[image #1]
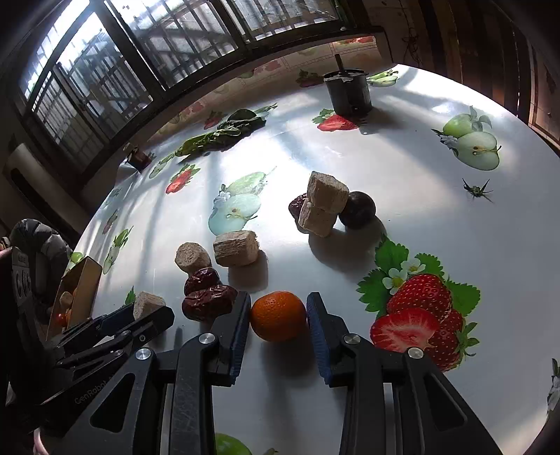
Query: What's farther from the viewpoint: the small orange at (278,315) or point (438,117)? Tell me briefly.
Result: Point (438,117), by depth.
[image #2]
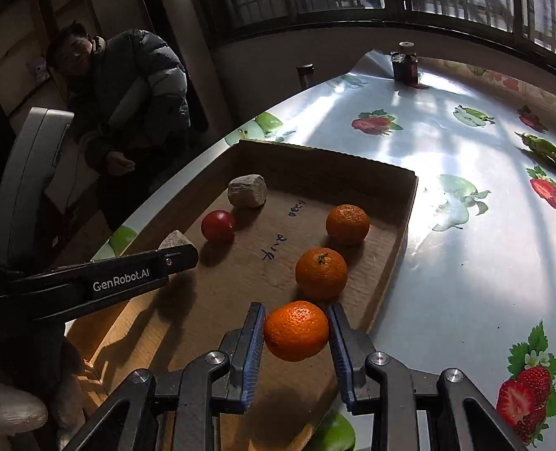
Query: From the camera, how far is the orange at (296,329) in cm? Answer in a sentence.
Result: The depth is 10 cm.
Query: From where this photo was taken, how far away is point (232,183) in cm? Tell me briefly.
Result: Roughly 23 cm from the viewpoint.
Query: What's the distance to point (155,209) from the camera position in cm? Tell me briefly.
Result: Around 27 cm.
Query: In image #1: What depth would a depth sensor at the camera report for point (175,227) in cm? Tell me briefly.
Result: Depth: 24 cm.
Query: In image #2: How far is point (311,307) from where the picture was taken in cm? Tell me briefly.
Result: 11 cm from the camera.
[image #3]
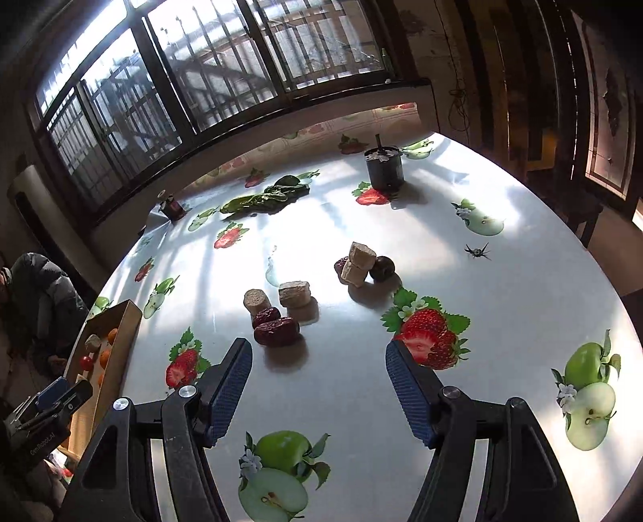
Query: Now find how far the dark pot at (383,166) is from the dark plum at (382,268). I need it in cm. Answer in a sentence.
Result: It comes to 19 cm.
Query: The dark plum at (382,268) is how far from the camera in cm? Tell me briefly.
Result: 24 cm from the camera.
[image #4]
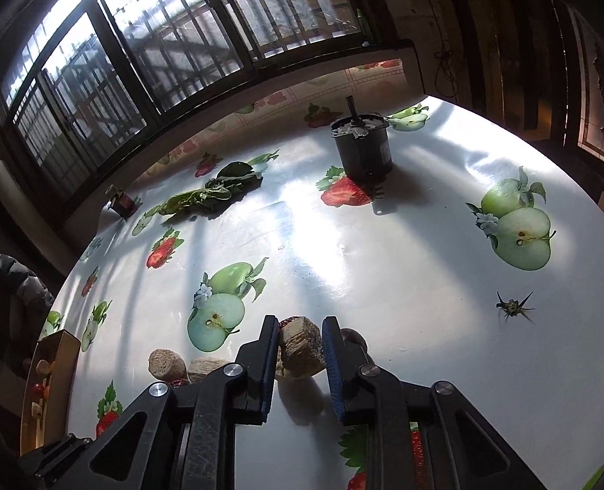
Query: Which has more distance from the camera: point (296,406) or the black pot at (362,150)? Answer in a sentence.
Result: It would be the black pot at (362,150).
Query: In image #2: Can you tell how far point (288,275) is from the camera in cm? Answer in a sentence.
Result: The depth is 19 cm.
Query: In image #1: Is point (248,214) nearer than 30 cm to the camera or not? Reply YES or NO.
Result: YES
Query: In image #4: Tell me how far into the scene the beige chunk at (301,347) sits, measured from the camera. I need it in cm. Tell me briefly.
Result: Estimated at 11 cm.
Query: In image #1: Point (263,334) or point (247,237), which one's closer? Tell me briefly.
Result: point (263,334)
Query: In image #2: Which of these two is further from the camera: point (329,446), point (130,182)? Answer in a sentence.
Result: My answer is point (130,182).
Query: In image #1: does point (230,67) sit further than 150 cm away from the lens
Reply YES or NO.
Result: NO
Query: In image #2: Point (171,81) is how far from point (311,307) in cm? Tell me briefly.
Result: Roughly 93 cm in a straight line.
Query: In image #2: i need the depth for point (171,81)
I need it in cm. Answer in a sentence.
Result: Point (171,81) sits about 74 cm away.
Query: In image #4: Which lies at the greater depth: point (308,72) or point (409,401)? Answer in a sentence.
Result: Point (308,72) is farther.
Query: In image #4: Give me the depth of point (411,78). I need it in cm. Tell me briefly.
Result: About 91 cm from the camera.
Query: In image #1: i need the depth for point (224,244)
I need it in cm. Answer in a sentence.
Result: Its depth is about 15 cm.
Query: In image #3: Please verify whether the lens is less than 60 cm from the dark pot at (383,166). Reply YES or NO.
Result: YES
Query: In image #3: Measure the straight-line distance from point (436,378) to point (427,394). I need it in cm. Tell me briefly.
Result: About 1 cm, straight-line.
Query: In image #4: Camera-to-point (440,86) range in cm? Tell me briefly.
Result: 91 cm from the camera.
